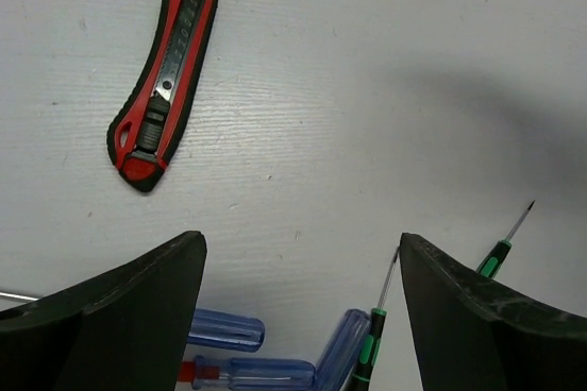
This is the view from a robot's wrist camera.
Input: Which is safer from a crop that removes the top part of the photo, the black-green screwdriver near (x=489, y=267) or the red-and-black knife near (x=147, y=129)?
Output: The black-green screwdriver
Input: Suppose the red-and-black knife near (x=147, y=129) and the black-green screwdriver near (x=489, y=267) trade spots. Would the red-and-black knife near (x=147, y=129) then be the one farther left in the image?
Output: No
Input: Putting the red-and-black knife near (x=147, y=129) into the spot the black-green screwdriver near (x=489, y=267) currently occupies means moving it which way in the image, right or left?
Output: Right
